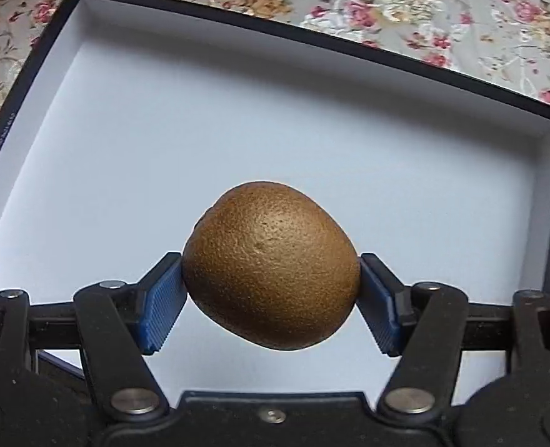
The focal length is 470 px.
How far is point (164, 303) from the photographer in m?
0.119

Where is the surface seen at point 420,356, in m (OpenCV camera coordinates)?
(0.025, 0.024, 0.076)

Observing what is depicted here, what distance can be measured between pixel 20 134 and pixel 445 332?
0.862 feet

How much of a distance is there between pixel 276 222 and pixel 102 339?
5.9 cm

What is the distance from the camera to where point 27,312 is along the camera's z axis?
0.089m

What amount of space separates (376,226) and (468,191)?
0.060 meters

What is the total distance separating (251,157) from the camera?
263 mm

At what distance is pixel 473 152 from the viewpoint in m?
0.260

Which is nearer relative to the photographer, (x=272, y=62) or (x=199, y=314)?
(x=199, y=314)

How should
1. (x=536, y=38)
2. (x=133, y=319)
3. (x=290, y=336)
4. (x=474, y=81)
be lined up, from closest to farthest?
(x=133, y=319) → (x=290, y=336) → (x=474, y=81) → (x=536, y=38)

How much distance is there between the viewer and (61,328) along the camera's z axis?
0.303ft

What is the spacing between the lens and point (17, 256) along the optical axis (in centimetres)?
25.3

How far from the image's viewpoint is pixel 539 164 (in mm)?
253

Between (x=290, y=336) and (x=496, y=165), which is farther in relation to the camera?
(x=496, y=165)

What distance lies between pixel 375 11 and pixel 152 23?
0.494 feet

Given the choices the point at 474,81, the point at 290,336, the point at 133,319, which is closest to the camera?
the point at 133,319

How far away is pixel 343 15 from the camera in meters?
0.289

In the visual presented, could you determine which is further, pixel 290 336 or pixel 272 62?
pixel 272 62

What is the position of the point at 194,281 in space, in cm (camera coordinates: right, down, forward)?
(-2.2, 1.7, 12.9)

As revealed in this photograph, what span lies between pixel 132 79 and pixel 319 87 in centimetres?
11.7

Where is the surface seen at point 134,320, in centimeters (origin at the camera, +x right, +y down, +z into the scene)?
(-3.2, 2.3, 10.2)

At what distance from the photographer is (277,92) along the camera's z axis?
10.63 inches

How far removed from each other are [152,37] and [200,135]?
0.079m
